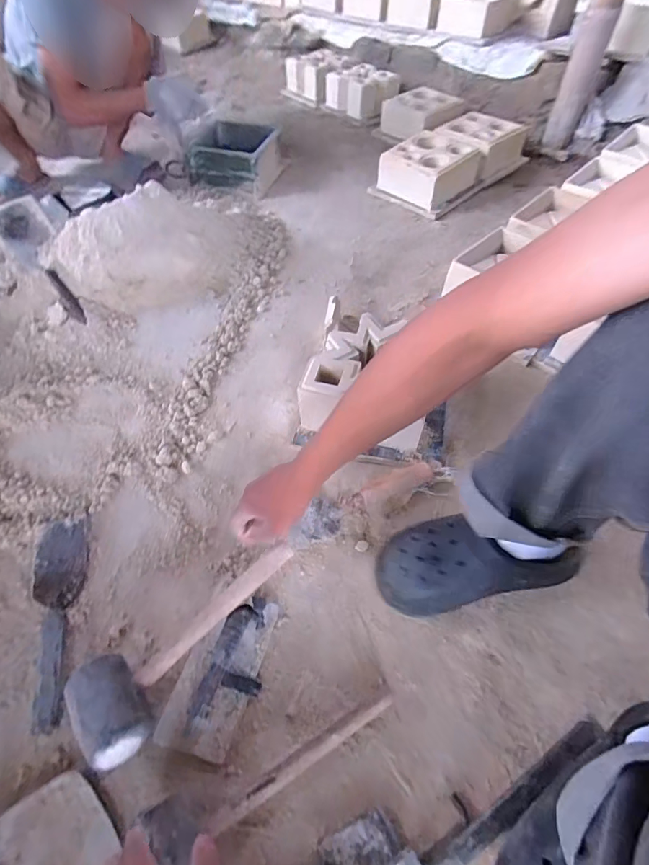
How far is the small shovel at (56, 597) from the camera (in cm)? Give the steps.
Edges: (66, 520), (42, 734)
Physical size ≈ 28.1 cm
Size in the image = √((66 − 42)² + (734 − 520)²) = 215 px
Focal length ≈ 430 px
Distance from the camera = focal length × physical size ÷ size in the image = 430 × 28.1 ÷ 215 = 56.2 cm
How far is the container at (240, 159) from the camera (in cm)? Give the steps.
Edges: (185, 163), (283, 163)
Physical size ≈ 29.4 cm
Size in the image = 283 − 185 = 98 px
Distance from the camera = focal length × physical size ÷ size in the image = 430 × 29.4 ÷ 98 = 129.0 cm
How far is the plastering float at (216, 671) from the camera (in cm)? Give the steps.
Edges: (259, 596), (186, 753)
Physical size ≈ 20.7 cm
Size in the image = √((259 − 186)² + (753 − 596)²) = 173 px
Distance from the camera = focal length × physical size ÷ size in the image = 430 × 20.7 ÷ 173 = 51.5 cm
